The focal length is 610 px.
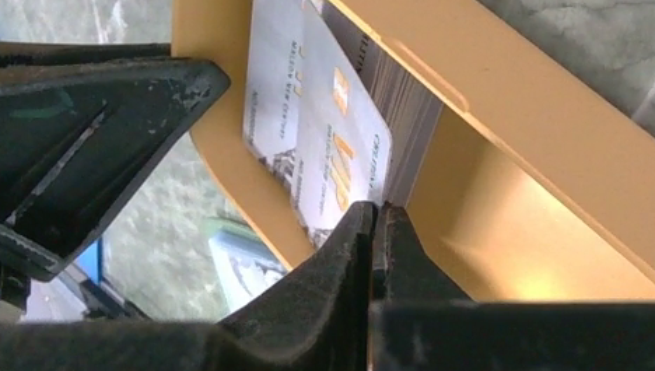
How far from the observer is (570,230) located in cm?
16.2

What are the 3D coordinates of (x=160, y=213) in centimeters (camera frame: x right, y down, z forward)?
(-10.6, 1.7, 41.1)

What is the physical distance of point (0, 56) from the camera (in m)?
0.20

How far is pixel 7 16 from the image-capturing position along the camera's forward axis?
1.578 feet

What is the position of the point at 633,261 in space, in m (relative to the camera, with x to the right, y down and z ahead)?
(0.056, 0.014, 0.106)

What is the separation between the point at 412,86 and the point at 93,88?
0.335ft

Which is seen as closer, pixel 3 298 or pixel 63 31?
pixel 3 298

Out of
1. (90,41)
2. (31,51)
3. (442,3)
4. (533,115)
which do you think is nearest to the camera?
(533,115)

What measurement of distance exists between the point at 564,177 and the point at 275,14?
10.5 cm

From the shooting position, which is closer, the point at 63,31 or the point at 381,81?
the point at 381,81

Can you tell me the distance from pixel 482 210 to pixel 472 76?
0.07 metres

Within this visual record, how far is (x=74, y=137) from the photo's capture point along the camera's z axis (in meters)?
0.20

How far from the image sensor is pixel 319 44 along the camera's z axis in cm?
16.6

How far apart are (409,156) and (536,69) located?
4.9 cm

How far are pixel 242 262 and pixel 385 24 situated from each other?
7.80 inches

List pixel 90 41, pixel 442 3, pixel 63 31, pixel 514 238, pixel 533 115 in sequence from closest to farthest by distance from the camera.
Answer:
pixel 533 115 → pixel 442 3 → pixel 514 238 → pixel 90 41 → pixel 63 31

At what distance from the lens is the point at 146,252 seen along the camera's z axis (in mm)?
463

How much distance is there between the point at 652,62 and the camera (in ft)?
0.42

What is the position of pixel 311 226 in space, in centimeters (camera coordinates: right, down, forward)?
(-0.5, 1.3, 20.8)

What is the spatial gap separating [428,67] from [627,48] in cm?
4.9

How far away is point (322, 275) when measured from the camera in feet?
0.32

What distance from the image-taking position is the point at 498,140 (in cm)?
11.6

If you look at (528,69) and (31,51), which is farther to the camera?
(31,51)
